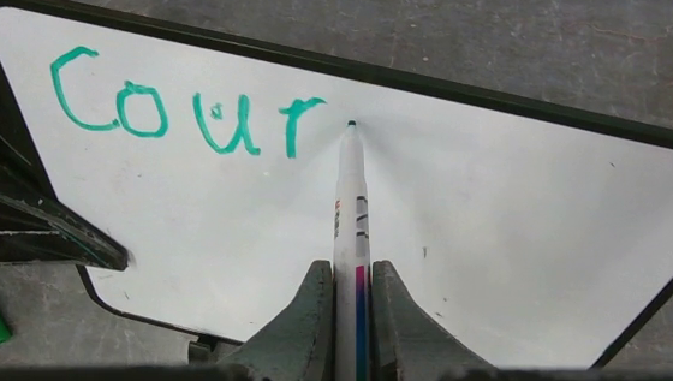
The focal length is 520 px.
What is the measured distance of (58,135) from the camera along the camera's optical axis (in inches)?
9.39

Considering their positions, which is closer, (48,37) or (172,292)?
(48,37)

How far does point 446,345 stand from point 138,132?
0.18 m

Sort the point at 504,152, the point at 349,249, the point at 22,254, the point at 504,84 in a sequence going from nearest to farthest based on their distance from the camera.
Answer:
the point at 349,249 → the point at 504,152 → the point at 22,254 → the point at 504,84

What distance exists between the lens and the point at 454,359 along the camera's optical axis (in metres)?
0.08

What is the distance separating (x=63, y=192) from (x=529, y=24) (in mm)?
312

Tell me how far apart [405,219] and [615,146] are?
85 mm

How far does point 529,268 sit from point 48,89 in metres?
0.21

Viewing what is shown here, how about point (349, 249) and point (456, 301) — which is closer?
point (349, 249)

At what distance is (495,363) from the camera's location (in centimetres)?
27.7

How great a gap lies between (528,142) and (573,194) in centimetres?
2.9

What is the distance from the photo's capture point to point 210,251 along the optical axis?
27.5 cm

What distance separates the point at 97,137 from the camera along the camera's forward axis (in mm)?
235

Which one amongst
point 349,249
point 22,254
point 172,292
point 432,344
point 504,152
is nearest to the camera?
point 432,344

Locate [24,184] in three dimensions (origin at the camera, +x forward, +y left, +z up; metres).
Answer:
(0.262, 0.153, 0.003)

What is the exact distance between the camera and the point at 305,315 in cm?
10.1

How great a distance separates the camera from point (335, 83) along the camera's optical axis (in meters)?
0.19

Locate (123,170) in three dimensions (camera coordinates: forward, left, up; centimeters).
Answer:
(24.6, 9.8, 0.9)

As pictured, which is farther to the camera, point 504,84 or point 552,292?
point 504,84

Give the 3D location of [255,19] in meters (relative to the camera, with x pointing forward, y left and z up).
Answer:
(0.383, 0.058, 0.123)

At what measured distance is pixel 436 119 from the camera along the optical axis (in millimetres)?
185

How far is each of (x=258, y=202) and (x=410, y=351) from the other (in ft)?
0.54

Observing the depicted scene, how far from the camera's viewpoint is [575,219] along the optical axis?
0.645 feet
